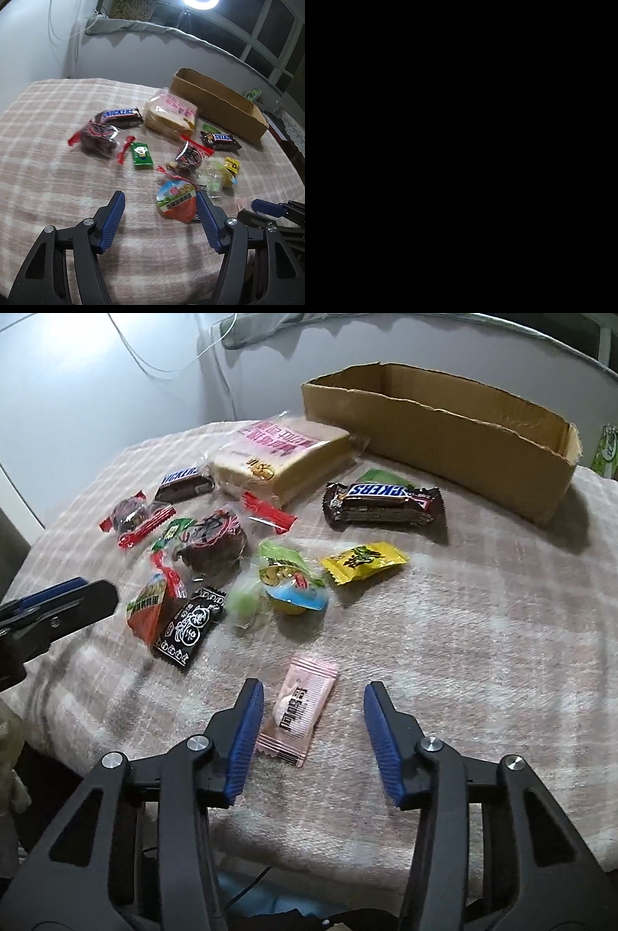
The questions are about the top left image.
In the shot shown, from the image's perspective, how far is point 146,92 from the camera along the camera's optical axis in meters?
0.326

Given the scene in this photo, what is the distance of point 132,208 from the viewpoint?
5.45 inches

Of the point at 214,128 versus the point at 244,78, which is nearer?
the point at 214,128

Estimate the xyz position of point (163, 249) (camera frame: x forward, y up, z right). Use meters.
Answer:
(0.114, -0.092, 0.009)

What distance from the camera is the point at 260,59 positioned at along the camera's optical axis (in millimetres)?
1197

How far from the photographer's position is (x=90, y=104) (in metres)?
0.244

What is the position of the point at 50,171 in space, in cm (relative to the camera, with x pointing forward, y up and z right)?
(13.8, -2.1, -12.0)

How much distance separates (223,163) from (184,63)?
67.3cm

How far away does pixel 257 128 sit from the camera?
26.4cm

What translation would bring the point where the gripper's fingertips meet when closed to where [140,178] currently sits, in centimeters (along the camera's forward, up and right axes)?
(3.6, 0.8, -2.1)

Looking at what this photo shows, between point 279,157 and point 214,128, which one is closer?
point 214,128

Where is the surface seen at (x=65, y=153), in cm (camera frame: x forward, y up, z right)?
(16.0, 0.0, -11.1)

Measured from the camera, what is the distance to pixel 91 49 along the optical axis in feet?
1.783

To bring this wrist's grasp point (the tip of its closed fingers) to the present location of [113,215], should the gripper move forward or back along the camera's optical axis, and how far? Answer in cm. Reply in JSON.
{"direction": "back", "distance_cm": 4.4}

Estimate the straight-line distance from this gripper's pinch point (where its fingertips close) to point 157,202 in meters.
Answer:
0.018

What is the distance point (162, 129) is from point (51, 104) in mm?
222

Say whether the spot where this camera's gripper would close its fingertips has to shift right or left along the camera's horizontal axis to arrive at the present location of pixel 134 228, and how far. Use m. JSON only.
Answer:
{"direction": "left", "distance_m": 0.026}

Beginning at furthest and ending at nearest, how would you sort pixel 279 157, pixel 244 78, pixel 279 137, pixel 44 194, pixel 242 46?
pixel 242 46
pixel 244 78
pixel 279 137
pixel 279 157
pixel 44 194

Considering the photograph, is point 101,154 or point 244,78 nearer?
point 101,154

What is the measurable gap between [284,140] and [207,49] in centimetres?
70.5

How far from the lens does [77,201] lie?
0.126 m

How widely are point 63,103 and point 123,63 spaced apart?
1.776ft

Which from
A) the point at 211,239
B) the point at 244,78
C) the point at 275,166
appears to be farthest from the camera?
the point at 244,78

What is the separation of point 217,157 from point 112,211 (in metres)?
0.202

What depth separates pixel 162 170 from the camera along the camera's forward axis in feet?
0.532

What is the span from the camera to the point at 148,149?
0.648ft

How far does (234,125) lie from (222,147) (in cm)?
9.1
